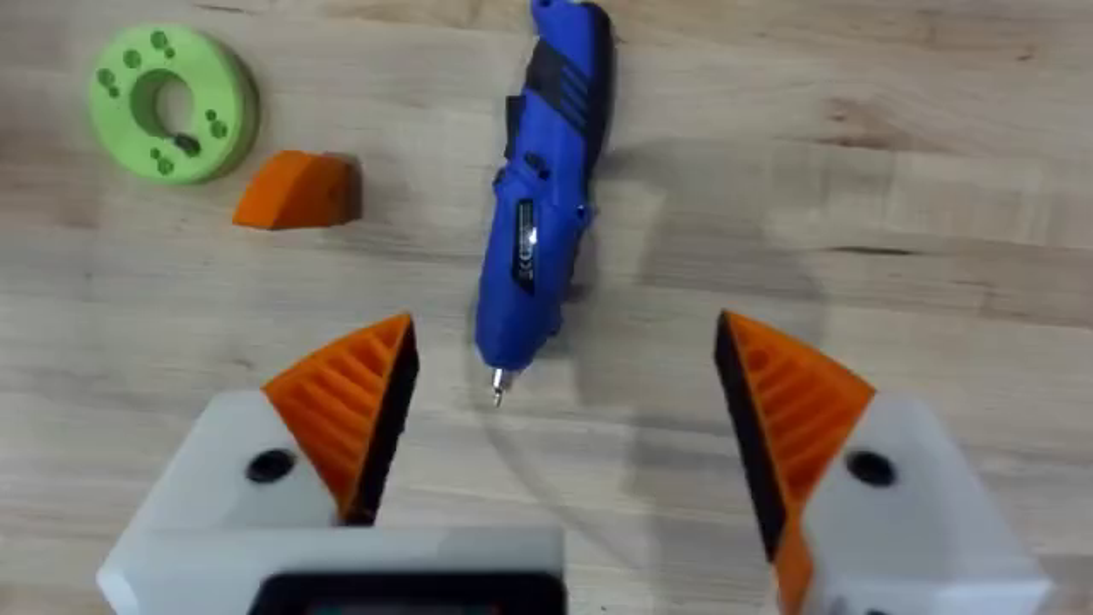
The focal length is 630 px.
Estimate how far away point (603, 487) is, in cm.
39.4
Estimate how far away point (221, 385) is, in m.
0.396
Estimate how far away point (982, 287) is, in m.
0.366
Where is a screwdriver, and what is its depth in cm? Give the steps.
Location: (543, 205)
Edge pixels: (493, 194), (591, 211)
Size in pixels = √((591 − 493)² + (211 − 194)²) = 99 px
Physical size ≈ 5.4 cm
Distance from the camera = focal length × physical size ÷ size in pixels = 630 × 5.4 ÷ 99 = 34.4 cm
